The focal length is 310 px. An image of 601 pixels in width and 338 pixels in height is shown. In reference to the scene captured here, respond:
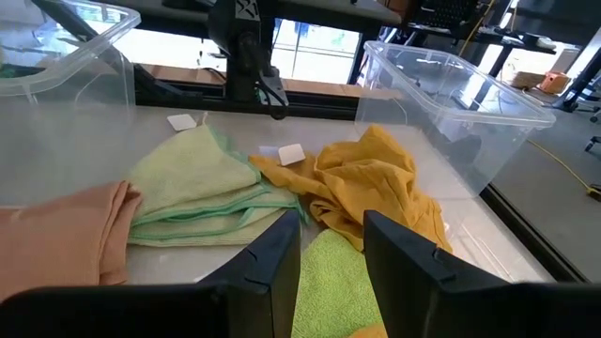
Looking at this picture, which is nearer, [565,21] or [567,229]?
[567,229]

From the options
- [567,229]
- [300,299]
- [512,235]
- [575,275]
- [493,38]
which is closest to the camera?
[300,299]

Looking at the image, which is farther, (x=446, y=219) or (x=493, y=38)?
(x=493, y=38)

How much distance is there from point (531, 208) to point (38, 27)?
2.439 meters

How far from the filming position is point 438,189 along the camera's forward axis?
442 millimetres

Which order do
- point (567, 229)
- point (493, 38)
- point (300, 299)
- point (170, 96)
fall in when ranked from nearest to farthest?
point (300, 299), point (170, 96), point (567, 229), point (493, 38)

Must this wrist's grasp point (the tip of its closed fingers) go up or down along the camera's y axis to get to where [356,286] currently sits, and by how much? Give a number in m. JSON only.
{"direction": "down", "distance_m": 0.091}

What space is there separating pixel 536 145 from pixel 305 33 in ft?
7.964

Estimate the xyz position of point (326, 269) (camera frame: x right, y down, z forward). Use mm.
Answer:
(19, 95, 290)

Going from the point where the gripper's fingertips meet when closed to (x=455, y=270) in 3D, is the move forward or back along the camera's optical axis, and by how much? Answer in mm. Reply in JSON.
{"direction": "back", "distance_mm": 45}

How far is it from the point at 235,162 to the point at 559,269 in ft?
1.352

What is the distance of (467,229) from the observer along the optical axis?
0.410m

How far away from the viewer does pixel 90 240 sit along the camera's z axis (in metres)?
0.237

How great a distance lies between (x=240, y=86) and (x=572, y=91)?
15.414 ft

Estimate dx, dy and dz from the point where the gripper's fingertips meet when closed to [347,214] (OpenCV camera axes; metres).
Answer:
(0.035, 0.032, 0.234)

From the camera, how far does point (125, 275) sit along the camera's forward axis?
25.9cm

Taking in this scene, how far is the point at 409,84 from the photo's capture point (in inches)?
14.51

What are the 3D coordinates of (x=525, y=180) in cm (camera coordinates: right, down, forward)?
(162.2, 8.3, 225.3)

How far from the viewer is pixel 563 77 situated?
374.5 centimetres

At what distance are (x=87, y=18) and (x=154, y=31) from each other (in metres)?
0.384

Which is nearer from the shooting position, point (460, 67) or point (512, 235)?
point (512, 235)

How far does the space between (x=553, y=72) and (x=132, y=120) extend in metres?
4.860

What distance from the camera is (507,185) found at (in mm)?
2157

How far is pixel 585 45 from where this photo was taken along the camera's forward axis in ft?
12.095

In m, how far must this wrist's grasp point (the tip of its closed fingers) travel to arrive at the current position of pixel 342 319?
0.187

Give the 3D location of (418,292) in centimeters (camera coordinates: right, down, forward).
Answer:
(2.4, 2.7, 6.6)

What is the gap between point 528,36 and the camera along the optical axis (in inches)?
96.05
